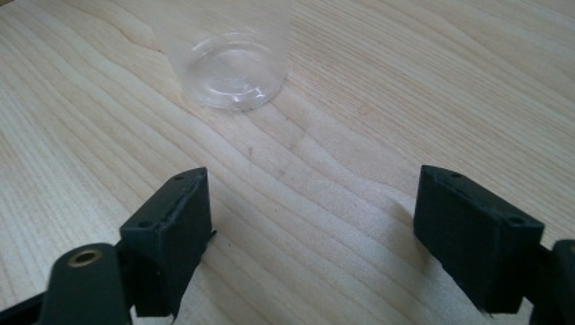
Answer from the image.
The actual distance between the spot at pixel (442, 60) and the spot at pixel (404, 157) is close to 0.064 m.
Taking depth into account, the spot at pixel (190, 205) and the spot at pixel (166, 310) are 0.023 m apart.
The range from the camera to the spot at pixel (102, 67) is 0.143 m.
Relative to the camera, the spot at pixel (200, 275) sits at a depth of 0.095 m.
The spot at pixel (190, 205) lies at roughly 0.072 m from the camera.
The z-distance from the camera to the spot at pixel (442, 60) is 0.145 m.
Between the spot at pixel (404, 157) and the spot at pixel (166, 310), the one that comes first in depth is the spot at pixel (166, 310).
